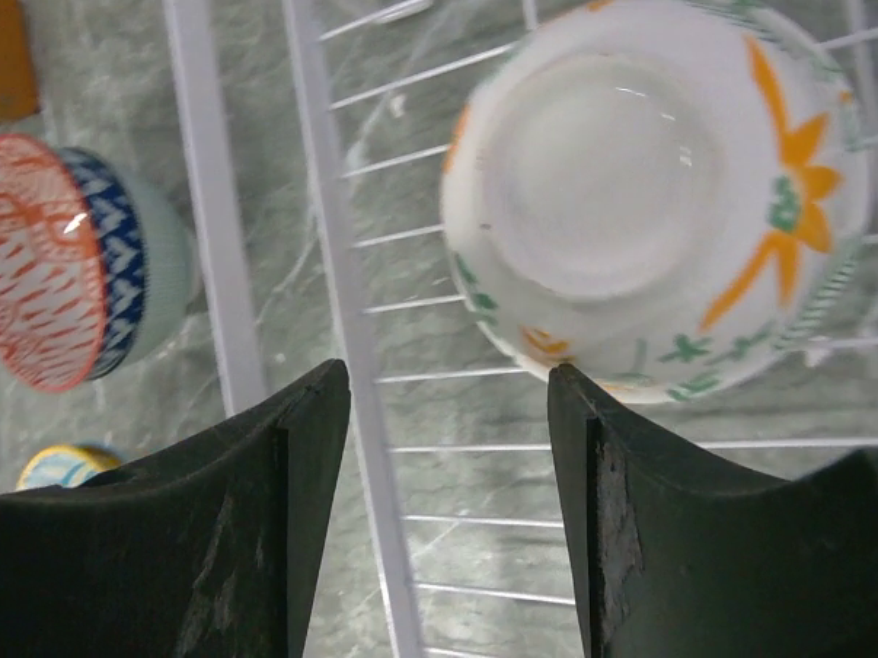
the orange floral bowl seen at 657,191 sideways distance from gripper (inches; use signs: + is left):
-1.8
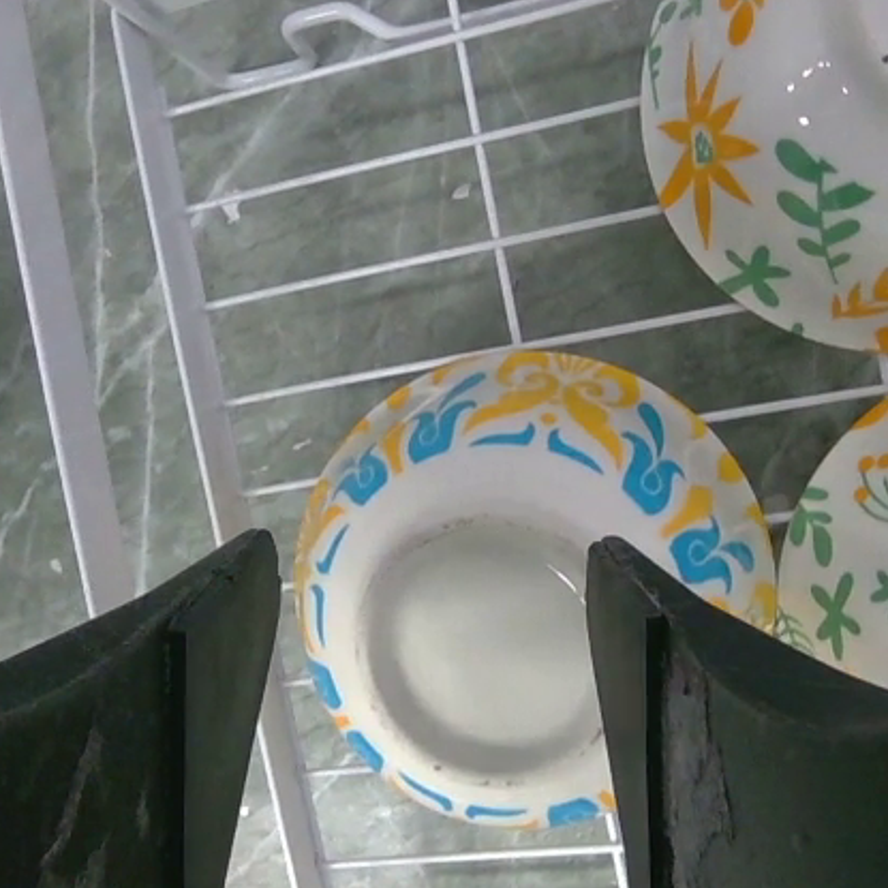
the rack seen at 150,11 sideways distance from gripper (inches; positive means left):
3.2
